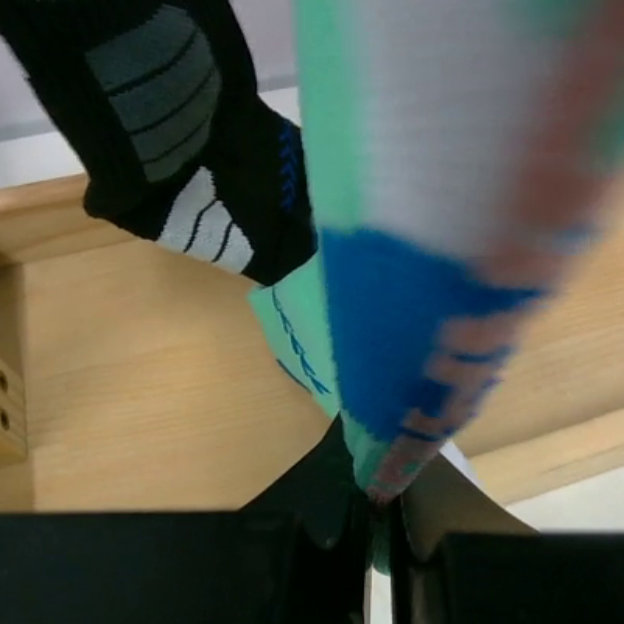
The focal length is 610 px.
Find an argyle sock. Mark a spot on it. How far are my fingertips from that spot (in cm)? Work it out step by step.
Where the fingertips would meet: pixel (377, 409), depth ≈ 14.9 cm
Argyle sock: pixel (128, 45), depth ≈ 17.4 cm
Ahead = object depth - fingertip depth = 17.4 - 14.9 = 2.5 cm
Right of the fingertips ≈ -7.2 cm
Down from the fingertips ≈ -10.1 cm
Total distance = sqrt(ahead^2 + right^2 + down^2) = sqrt(2.5^2 + (-7.2)^2 + (-10.1)^2) = 12.7 cm
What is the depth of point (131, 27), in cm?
17.1
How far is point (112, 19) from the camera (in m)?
0.17
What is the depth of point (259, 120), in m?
0.25
